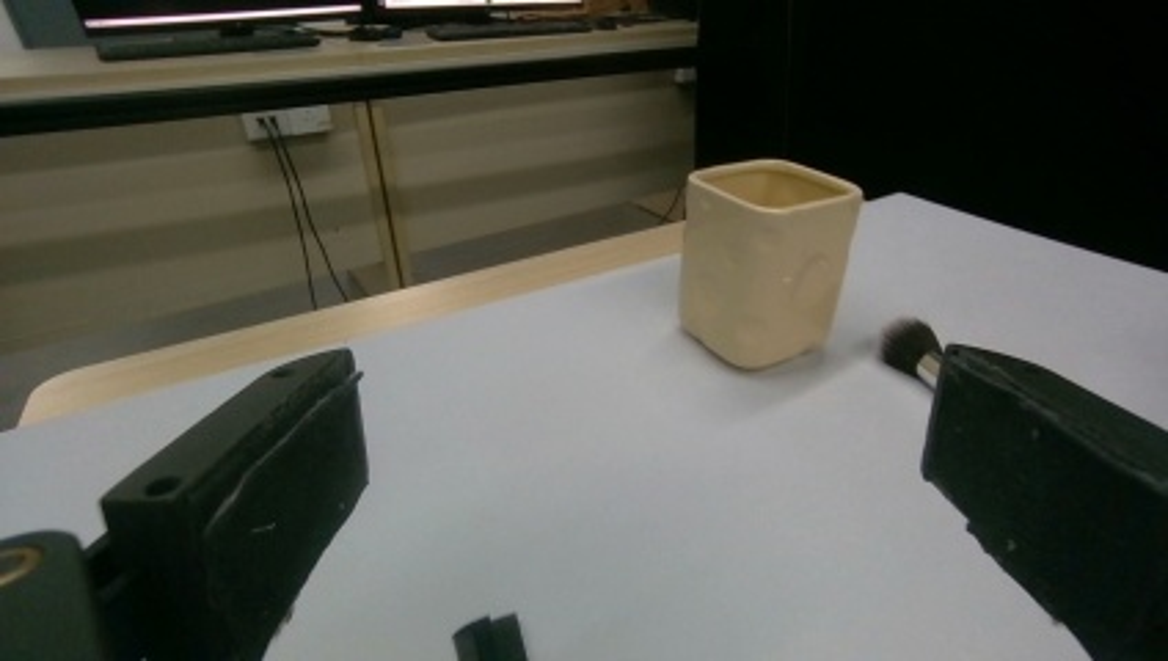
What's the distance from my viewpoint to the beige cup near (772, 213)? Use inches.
Roughly 12.4 in.
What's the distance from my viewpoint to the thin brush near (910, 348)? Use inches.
Roughly 14.3 in.
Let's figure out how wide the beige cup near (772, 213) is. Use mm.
Roughly 95 mm.
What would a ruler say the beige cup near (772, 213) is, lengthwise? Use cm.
Roughly 13.7 cm.
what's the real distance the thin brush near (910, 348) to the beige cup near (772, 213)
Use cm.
Roughly 13.3 cm.
